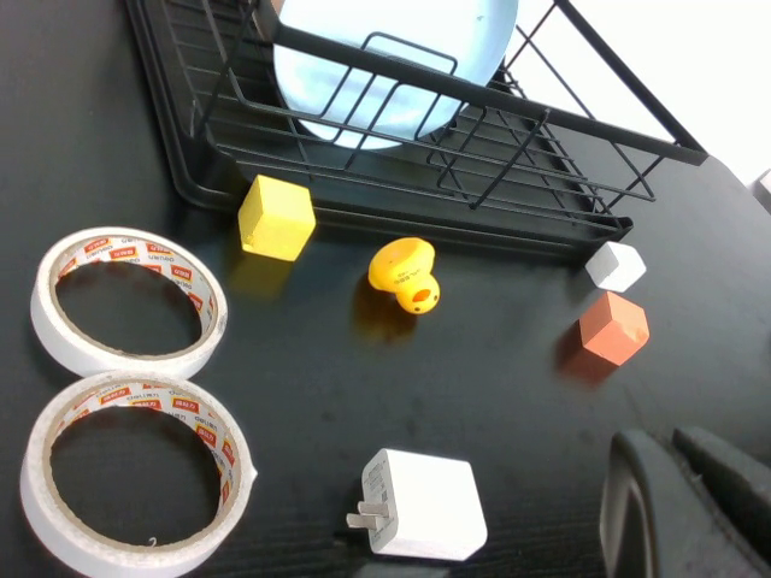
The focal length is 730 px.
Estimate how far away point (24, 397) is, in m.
0.324
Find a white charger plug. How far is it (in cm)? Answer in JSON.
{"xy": [424, 507], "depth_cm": 34.9}
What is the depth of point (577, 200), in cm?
73.4
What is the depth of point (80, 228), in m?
0.408
